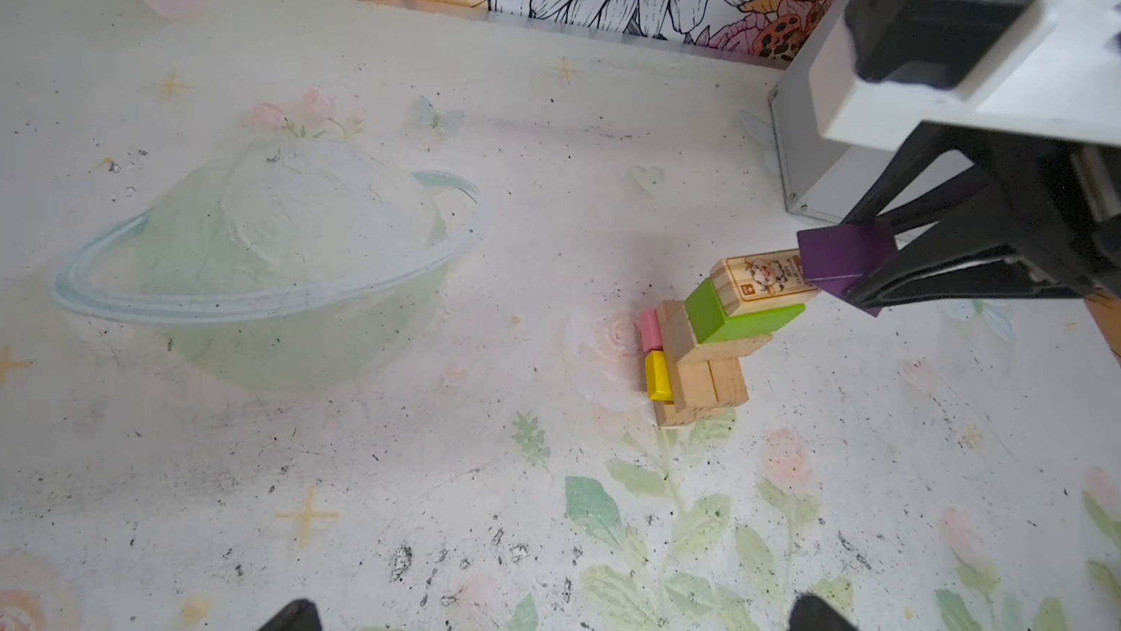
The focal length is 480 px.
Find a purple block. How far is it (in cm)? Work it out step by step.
Position in the image: (843, 263)
Endpoints: (844, 224), (853, 285)
Size in pixels = sqrt((853 - 844)^2 + (285 - 224)^2) = 62 px
Real size ≈ 3.0 cm
Distance = focal length * real size / size in pixels = 480 * 3.0 / 62 = 23.2 cm
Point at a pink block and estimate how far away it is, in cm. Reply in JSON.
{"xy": [651, 329], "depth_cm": 35.1}
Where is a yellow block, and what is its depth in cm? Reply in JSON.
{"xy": [658, 377], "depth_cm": 33.7}
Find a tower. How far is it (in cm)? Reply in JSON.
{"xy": [706, 381], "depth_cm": 32.7}
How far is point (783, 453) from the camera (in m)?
0.372
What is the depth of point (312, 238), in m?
0.345
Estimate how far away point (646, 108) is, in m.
0.483
